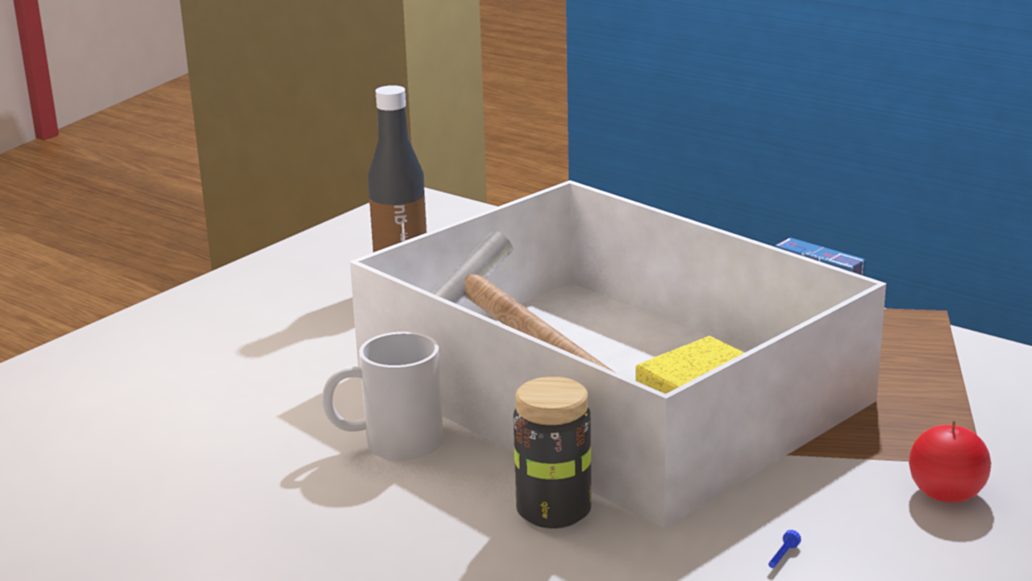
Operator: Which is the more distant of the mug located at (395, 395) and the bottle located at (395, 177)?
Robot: the bottle
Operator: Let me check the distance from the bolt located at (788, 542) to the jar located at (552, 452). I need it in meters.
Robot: 0.20 metres
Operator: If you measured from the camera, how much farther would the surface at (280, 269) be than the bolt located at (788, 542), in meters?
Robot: 0.55 metres
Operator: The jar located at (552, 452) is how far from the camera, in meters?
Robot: 1.22 metres
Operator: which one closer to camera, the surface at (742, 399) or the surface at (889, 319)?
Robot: the surface at (742, 399)
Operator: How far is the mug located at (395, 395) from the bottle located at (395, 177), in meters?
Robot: 0.34 metres
